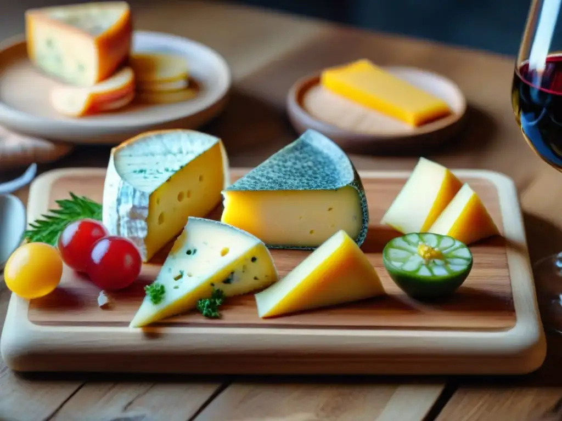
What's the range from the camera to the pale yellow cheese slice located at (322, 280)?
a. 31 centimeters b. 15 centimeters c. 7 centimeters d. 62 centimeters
d. 62 centimeters

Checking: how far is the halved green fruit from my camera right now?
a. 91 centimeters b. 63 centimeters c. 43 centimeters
b. 63 centimeters

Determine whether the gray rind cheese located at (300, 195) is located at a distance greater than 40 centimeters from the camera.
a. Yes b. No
a. Yes

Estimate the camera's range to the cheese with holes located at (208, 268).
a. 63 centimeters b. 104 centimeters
a. 63 centimeters

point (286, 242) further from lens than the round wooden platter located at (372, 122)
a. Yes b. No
b. No

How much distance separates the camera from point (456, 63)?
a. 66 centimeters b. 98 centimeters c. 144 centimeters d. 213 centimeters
b. 98 centimeters

